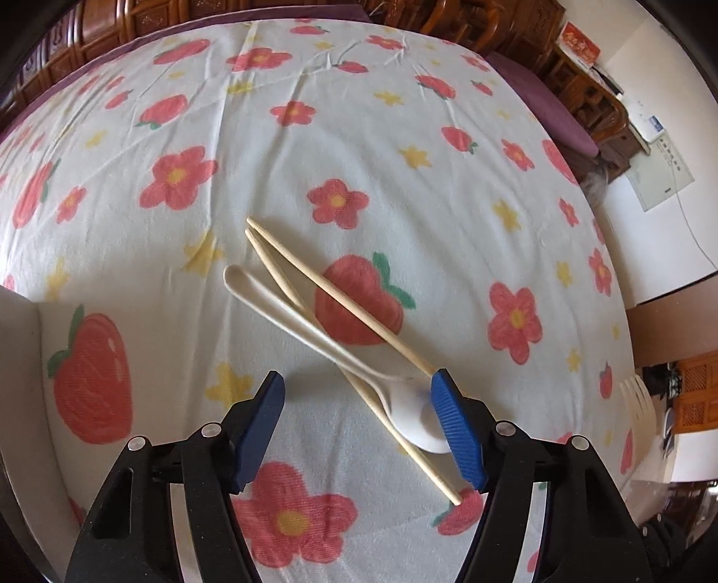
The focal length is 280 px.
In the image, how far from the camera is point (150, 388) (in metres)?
0.106

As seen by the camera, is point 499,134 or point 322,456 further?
point 499,134

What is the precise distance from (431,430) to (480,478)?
54 millimetres

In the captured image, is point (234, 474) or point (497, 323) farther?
point (497, 323)

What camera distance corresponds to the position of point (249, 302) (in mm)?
128

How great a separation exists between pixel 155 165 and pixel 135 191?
0.024 metres

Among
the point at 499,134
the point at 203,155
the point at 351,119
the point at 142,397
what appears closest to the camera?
the point at 142,397

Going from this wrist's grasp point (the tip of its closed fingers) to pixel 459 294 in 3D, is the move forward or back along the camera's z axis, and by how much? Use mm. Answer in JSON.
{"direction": "forward", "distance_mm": 26}

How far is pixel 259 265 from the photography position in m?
0.135

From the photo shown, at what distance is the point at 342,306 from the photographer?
139 mm

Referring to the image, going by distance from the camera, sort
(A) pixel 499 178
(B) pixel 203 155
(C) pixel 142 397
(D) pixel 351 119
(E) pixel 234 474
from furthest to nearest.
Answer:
(A) pixel 499 178 → (D) pixel 351 119 → (B) pixel 203 155 → (C) pixel 142 397 → (E) pixel 234 474

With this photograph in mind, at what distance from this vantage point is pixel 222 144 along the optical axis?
0.488 ft

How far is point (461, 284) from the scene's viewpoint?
0.520 feet

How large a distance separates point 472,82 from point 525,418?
0.390 metres

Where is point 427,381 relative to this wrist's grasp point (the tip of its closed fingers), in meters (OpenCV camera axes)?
(0.034, 0.003, -0.001)

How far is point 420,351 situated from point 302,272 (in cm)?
7.4

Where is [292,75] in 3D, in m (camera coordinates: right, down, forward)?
(-0.061, -0.212, 0.183)

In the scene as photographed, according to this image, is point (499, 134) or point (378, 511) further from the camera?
point (499, 134)

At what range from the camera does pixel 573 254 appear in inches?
7.89

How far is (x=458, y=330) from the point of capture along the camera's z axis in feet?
0.493

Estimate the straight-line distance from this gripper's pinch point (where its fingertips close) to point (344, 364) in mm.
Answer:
9

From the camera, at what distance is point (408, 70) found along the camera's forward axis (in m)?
0.224

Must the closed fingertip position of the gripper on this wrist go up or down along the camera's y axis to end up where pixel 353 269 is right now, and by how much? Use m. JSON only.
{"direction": "up", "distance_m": 0.054}

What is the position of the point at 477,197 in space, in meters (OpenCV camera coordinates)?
(0.089, -0.081, 0.183)

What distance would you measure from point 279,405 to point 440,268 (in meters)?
0.115

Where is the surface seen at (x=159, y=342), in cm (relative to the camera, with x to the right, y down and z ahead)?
(-10.1, 1.9, 11.3)

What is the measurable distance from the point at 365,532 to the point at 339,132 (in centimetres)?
25.4
